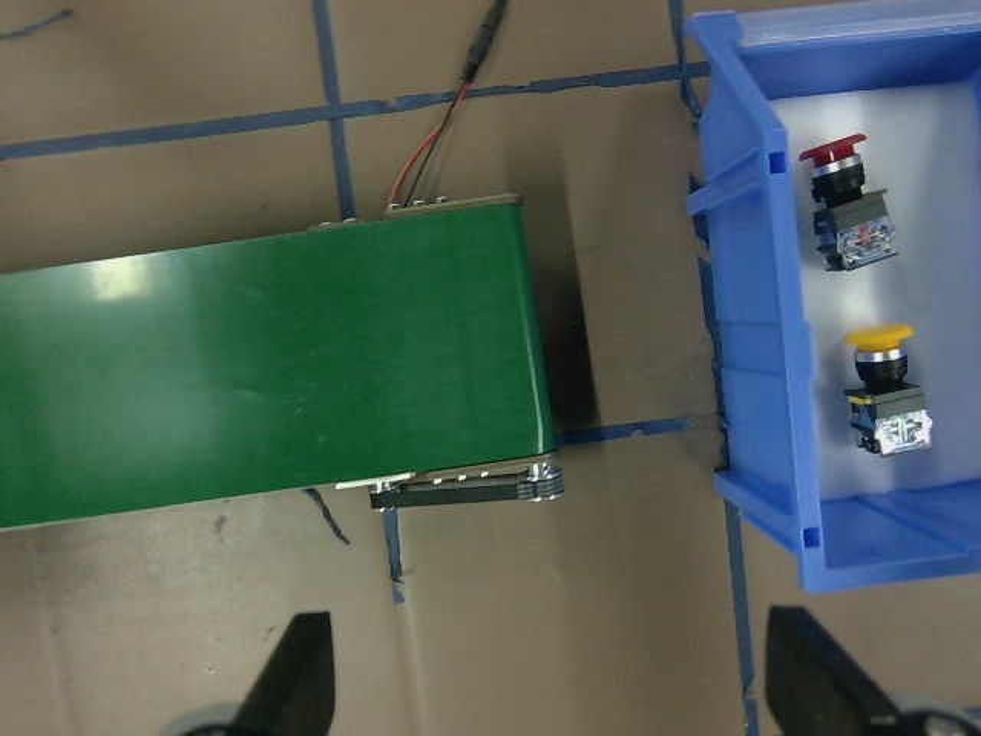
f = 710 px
> Estimate how much forward motion is left before the fingertips come level with the yellow button.
~28.2 cm.
> In the image seen by the wrist camera, must the arm shift upward or downward to aim at the yellow button?
Up.
> For alignment with the yellow button, what lateral step should the arm take?
Right 22.3 cm.
